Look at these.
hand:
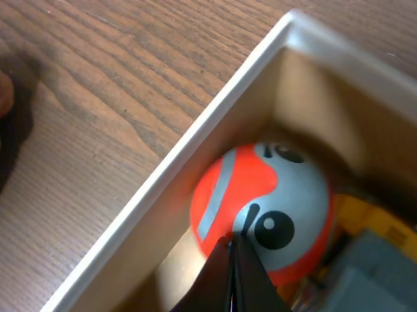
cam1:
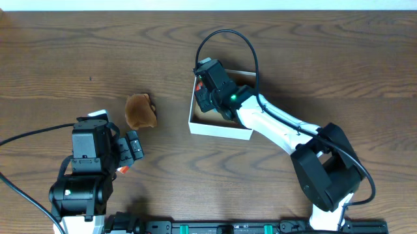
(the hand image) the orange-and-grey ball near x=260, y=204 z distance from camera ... 10 centimetres
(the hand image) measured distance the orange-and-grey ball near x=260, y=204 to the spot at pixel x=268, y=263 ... 2 centimetres
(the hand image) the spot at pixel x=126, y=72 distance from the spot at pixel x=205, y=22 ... 7 centimetres
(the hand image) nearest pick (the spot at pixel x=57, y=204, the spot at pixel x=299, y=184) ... The spot at pixel x=299, y=184
